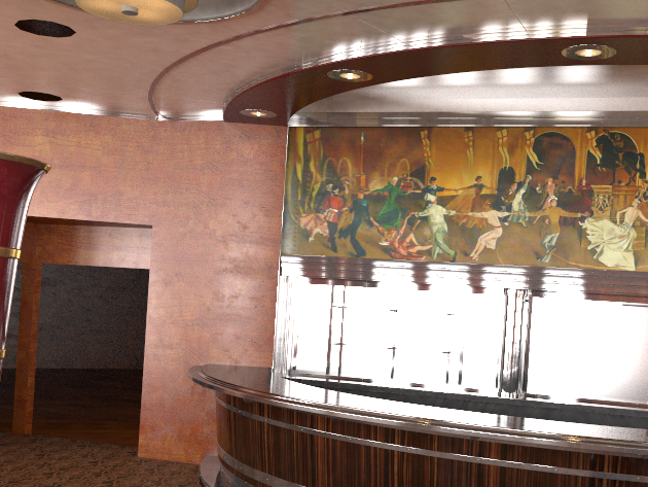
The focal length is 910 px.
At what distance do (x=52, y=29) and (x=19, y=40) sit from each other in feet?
2.24

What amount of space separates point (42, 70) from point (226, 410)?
11.0 ft

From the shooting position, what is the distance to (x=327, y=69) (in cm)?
713

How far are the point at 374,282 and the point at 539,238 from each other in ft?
5.69

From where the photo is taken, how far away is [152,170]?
9742mm

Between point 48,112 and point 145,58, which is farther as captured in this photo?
point 48,112

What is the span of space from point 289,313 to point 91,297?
11.8 metres

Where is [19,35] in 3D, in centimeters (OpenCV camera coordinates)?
(-229, -155, 702)

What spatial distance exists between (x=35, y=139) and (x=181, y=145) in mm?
1499

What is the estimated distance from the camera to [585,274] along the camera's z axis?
845 cm

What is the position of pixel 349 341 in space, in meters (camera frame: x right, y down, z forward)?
(0.26, 1.01, 9.40)

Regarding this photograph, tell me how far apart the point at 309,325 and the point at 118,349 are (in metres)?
12.2

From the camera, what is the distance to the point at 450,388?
8.99 metres

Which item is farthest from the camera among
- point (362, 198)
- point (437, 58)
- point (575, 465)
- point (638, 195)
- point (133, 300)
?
point (133, 300)

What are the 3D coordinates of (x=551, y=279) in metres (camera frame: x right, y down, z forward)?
(2.15, 0.34, 8.56)

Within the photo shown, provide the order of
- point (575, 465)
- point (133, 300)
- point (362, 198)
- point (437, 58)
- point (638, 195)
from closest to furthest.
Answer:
1. point (575, 465)
2. point (437, 58)
3. point (638, 195)
4. point (362, 198)
5. point (133, 300)

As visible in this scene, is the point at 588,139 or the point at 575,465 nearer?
the point at 575,465

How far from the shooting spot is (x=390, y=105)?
919 cm

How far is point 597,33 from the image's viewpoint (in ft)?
19.3

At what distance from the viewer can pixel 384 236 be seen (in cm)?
916

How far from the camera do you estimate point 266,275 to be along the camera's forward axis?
9437mm

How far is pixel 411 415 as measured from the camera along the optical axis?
19.5 feet
